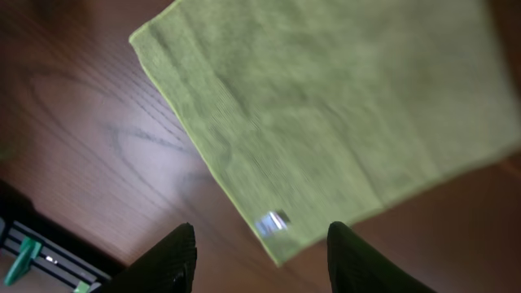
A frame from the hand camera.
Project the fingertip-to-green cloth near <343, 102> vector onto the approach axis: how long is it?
8 inches
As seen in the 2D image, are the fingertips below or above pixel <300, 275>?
Above
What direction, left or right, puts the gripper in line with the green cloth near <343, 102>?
Right
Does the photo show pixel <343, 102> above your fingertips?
Yes
